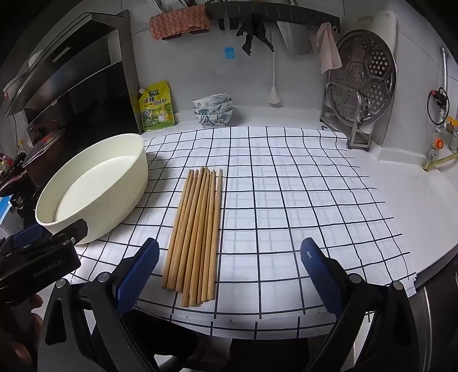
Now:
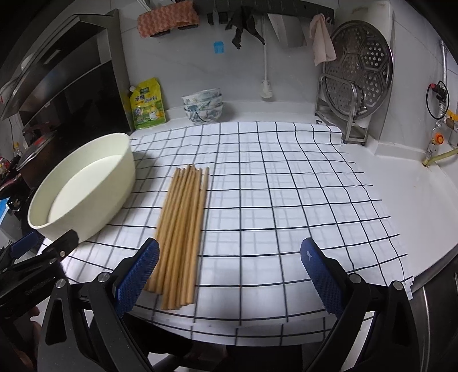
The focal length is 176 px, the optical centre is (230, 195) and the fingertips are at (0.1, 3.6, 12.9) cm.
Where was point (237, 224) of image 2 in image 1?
[253, 223]
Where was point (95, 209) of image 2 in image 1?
[109, 208]
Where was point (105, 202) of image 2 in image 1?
[120, 200]
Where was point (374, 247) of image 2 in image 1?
[379, 245]
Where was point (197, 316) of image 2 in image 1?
[218, 312]
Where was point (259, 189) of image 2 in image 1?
[271, 191]
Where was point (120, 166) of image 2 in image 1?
[135, 166]
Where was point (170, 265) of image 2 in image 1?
[189, 263]
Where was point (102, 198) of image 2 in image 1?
[118, 197]
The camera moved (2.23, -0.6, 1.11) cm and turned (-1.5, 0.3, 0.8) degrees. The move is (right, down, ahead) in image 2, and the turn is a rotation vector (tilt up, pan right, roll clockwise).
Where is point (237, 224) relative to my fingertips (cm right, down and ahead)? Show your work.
In image 1: (253, 223)
Lens distortion: small
Corrected for the turn = (253, 223) rotated by (1.5, -0.3, -0.8) degrees = (252, 218)
Disparity in x = 252 - 237 = 15 px
Pixels from centre = 252 - 230 = 22 px
Depth = (focal length · move right - pixels from centre · move ahead) / disparity = (176 · 2.23 - 22 · 1.11) / 15 = (392.48 - 24.42) / 15 = 368.06 / 15 = 24.5 cm
Right of the camera = (x - centre x) · depth / focal length = (237 - 230) · 24.5 / 176 = 1.0 cm
Down from the camera = (y - centre y) · depth / focal length = (224 - 195) · 24.5 / 176 = 4.0 cm
Offset = (right, down, depth) - fingertips = (1.0, 4.0, 24.5) - (0.1, 3.6, 12.9) = (0.9, 0.4, 11.6) cm
Between the fingers? no
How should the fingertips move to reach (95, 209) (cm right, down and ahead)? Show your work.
In image 1: (109, 208)
Lens distortion: too large to triangulate
Depth ≈ 20.6 cm
Right of the camera ≈ -20.2 cm
Down from the camera ≈ 2.2 cm
Offset = (right, down, depth) - fingertips = (-20.2, 2.2, 20.6) - (0.1, 3.6, 12.9) = (-20.3, -1.4, 7.7) cm
Between the fingers? no
